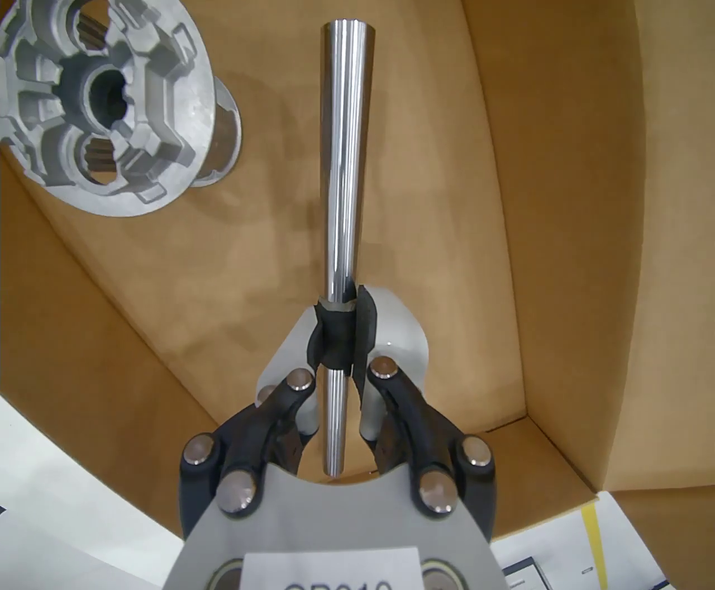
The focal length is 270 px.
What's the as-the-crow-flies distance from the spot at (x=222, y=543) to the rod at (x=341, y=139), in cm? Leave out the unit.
10.5

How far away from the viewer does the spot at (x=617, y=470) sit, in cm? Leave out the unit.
12.7

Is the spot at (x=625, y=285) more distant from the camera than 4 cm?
Yes

